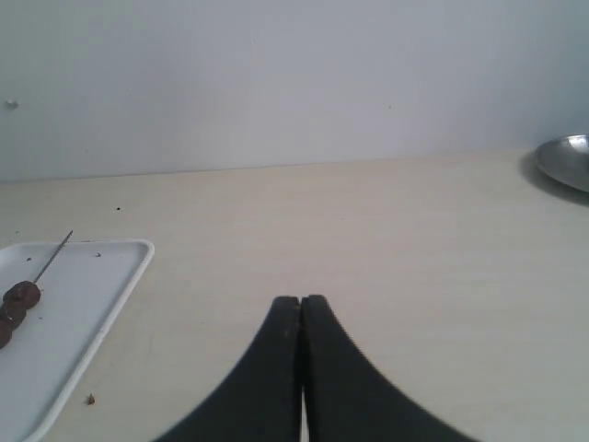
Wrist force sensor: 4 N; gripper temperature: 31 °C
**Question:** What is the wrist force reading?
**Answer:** 4 N

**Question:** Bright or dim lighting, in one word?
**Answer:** Bright

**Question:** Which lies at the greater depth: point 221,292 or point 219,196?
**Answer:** Point 219,196.

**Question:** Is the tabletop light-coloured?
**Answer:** Yes, the tabletop is a pale beige.

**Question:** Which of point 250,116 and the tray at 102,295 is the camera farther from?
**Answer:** Point 250,116.

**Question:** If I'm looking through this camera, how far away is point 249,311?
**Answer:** ~409 millimeters.

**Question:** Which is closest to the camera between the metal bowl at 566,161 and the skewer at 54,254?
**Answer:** The skewer.

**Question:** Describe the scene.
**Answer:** A pale table stands against a plain light wall, with a dark pointed gripper at the bottom of the view. On the left, a white tray holds dark brown lumps with a thin stick poking out. A round metal dish sits at the far right, partly out of view.

